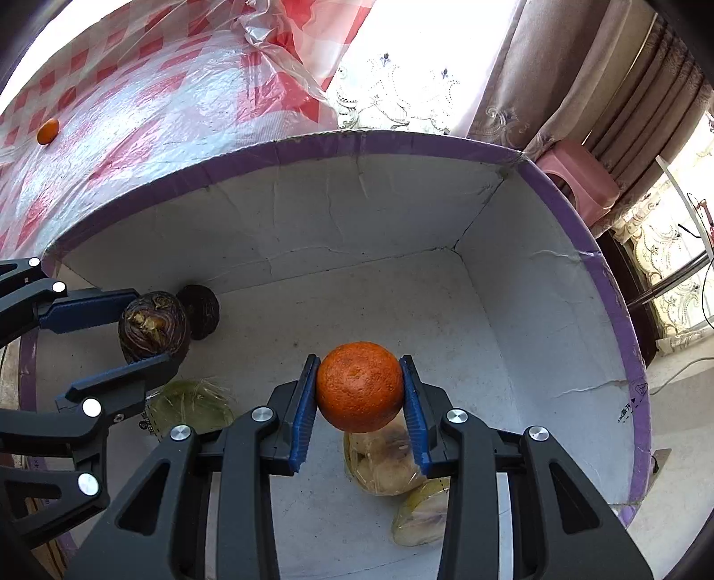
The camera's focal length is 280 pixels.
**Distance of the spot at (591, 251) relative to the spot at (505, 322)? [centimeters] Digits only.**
9.5

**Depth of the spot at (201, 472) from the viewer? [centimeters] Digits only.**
5.9

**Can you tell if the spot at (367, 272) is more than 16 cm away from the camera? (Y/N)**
Y

